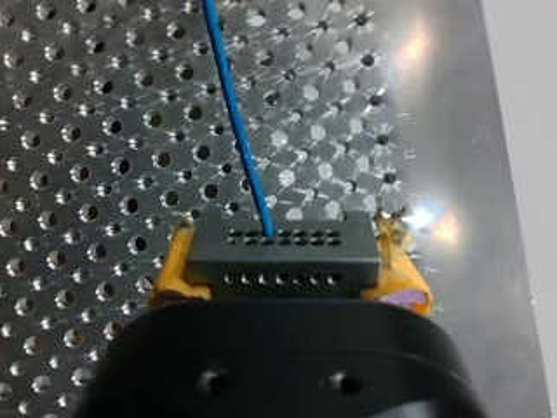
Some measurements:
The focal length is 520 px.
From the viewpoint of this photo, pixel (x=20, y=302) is 0.26 metres away.
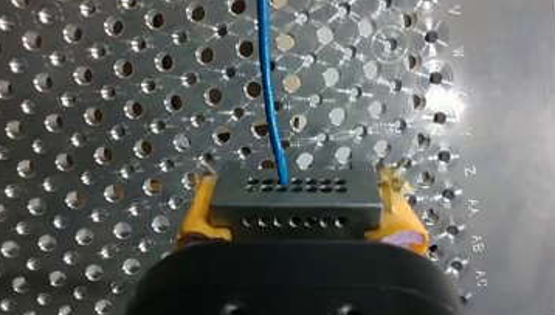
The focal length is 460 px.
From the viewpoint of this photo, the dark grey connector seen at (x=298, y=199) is 0.12 metres away.
